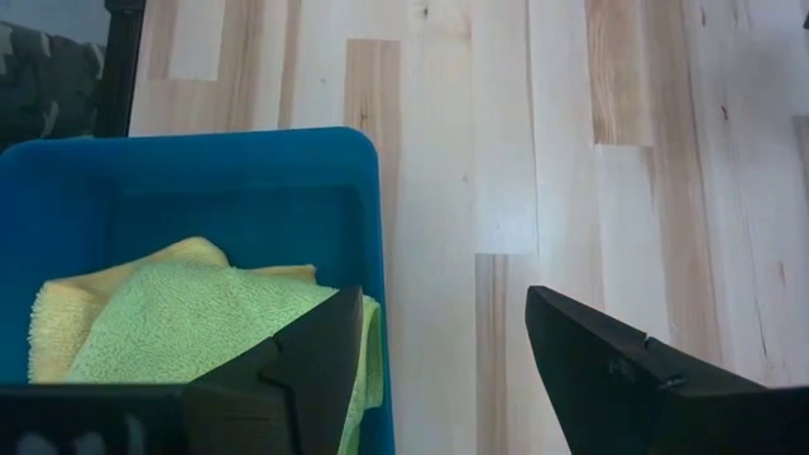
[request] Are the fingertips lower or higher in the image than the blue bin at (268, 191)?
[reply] lower
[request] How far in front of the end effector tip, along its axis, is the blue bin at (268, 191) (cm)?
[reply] ~16.4 centimeters
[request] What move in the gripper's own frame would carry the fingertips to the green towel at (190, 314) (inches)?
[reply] left 4.9 inches, then down 2.4 inches, then forward 3.5 inches
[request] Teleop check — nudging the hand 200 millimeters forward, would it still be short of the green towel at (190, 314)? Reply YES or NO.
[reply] NO
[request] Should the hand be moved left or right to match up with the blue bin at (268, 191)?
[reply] left
